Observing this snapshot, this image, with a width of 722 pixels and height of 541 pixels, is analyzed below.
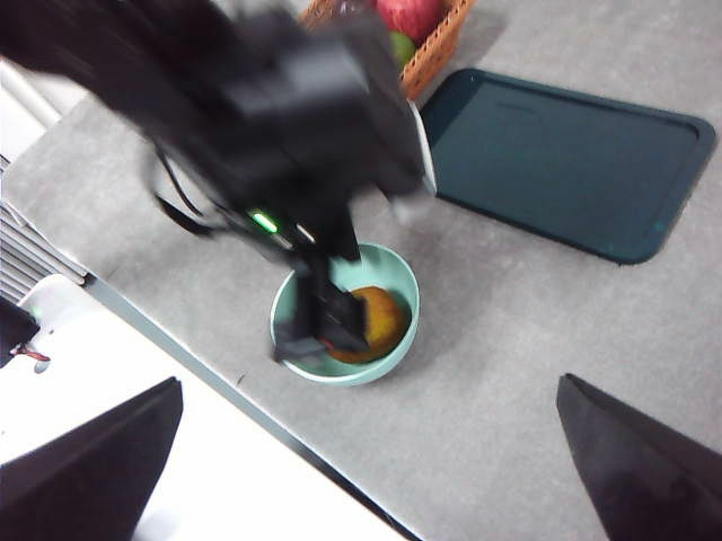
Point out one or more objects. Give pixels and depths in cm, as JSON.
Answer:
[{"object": "plate", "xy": [571, 158], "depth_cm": 46.5}, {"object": "orange-brown fruit", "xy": [387, 321], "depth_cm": 38.9}, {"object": "brown wicker basket", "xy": [433, 52], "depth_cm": 51.7}, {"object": "mint-teal bowl", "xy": [402, 277], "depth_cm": 40.4}]

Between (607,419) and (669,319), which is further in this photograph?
(669,319)

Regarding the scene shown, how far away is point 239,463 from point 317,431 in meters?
0.068

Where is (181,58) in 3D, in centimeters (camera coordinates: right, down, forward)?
(-7.4, -8.2, 19.9)

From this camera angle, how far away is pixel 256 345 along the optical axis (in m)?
0.457

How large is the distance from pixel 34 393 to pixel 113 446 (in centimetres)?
49.4

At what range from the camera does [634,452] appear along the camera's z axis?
3.61 inches

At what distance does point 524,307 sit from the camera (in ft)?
1.336

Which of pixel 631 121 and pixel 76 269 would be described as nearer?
pixel 631 121

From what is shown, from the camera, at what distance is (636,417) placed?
9.8 cm

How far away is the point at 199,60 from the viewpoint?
7.98 inches

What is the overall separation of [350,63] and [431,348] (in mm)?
268

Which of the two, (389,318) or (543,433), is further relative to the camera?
(389,318)

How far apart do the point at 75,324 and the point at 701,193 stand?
0.597m

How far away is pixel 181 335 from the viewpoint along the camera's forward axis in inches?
19.14

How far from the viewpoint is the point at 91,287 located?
557mm

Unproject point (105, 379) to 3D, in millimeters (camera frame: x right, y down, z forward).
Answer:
(-249, 104, 481)

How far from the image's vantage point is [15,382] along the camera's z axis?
0.507 metres
